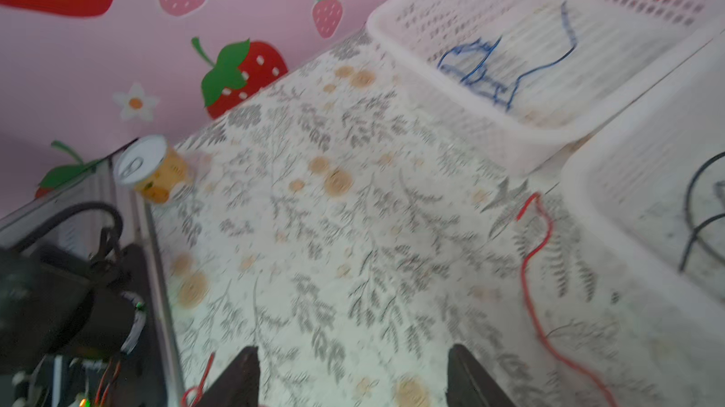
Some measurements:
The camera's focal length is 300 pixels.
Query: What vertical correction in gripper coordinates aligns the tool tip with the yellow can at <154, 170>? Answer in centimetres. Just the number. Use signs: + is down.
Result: 5.9
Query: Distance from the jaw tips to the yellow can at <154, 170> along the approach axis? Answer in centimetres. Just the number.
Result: 28.8
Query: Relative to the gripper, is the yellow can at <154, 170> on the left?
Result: yes
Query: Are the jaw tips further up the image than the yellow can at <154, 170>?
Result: no
